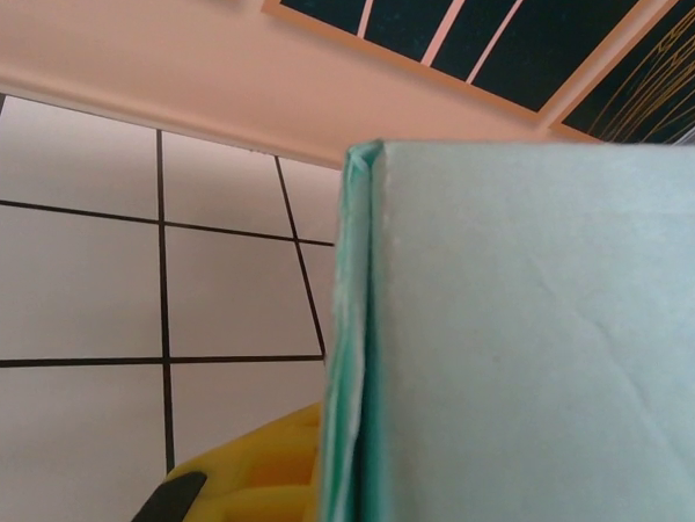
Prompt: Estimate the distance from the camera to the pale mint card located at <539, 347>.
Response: The depth is 68 millimetres.

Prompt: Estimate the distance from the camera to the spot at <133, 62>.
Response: The depth is 348 millimetres.

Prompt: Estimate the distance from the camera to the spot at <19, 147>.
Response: The depth is 289 millimetres.

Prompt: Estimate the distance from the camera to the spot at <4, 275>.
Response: The depth is 237 millimetres.

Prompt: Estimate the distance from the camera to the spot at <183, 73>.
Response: The depth is 365 millimetres.

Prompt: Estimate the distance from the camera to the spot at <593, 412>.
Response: The depth is 62 millimetres.

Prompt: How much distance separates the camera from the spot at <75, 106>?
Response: About 334 millimetres.

